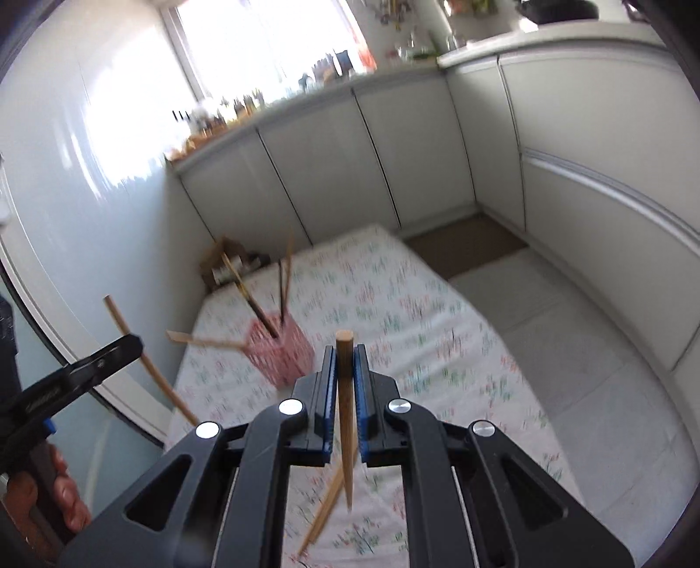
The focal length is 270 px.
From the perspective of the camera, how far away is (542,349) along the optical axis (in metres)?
0.569

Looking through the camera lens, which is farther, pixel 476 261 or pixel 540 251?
pixel 476 261

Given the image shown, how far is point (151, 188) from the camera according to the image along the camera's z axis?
73.2cm

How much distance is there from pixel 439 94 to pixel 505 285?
80.3 cm

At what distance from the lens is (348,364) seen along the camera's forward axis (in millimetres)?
110

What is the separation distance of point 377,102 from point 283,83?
31.05 inches

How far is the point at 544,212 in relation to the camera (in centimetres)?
66.1

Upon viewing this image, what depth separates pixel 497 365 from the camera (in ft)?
0.982

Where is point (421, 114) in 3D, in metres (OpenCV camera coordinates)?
(0.307, -0.708, 0.894)

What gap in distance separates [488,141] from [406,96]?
365 mm

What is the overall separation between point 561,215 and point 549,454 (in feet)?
2.300

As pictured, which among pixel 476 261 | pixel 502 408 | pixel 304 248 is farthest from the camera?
pixel 304 248

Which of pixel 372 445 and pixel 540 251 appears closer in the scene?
pixel 372 445

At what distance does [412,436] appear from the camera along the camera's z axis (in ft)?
0.203

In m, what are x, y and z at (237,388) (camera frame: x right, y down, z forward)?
(-0.198, 0.182, 0.442)

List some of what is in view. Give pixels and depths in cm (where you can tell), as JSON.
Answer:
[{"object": "brown mat", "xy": [468, 245], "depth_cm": 104.0}, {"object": "loose chopstick", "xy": [326, 509], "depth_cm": 22.9}, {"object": "pink mesh holder", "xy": [282, 352]}]

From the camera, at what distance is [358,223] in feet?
3.751

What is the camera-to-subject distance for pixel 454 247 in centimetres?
106.3
